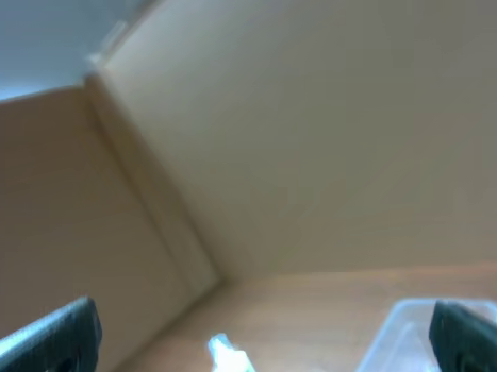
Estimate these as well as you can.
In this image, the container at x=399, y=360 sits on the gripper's right.
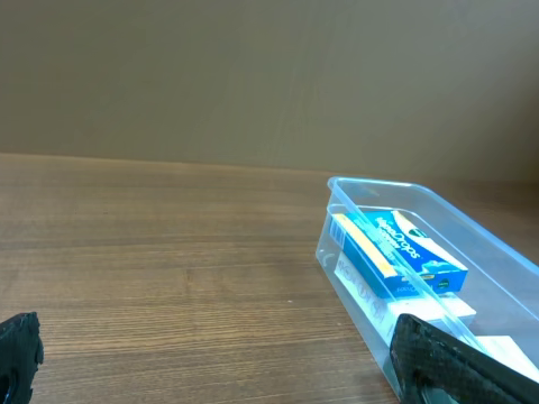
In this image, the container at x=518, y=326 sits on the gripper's right.
